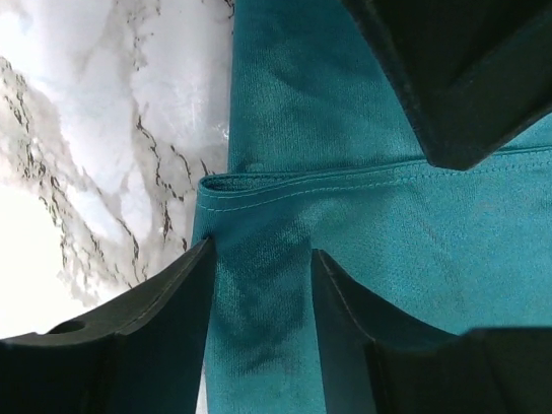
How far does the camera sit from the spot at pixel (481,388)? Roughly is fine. 3 cm
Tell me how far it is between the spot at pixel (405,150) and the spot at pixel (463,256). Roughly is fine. 5 cm
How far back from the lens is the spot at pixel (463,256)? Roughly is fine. 17 cm
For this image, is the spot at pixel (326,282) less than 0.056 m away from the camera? no
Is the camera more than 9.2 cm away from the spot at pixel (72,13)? yes
